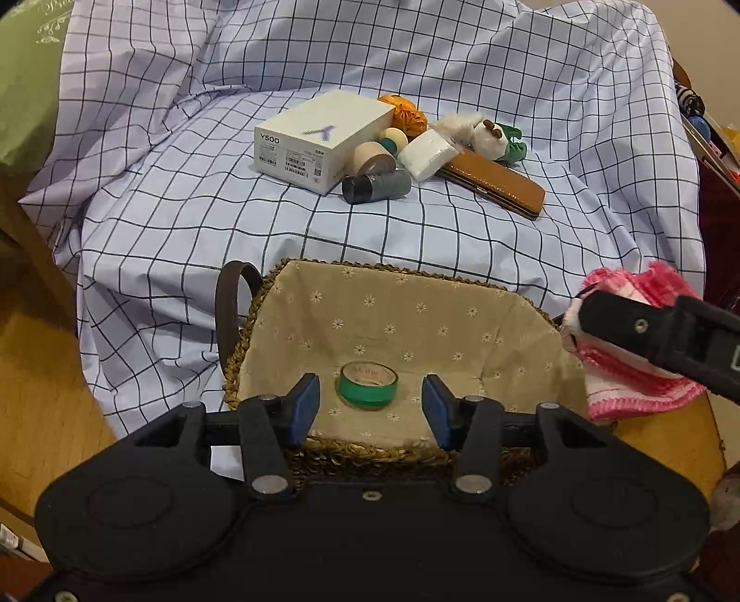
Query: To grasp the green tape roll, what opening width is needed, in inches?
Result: I'd say 1.9 in.
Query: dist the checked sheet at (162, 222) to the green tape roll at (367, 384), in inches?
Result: Approximately 9.9 in.
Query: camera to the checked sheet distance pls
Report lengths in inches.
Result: Estimated at 11.4 in.
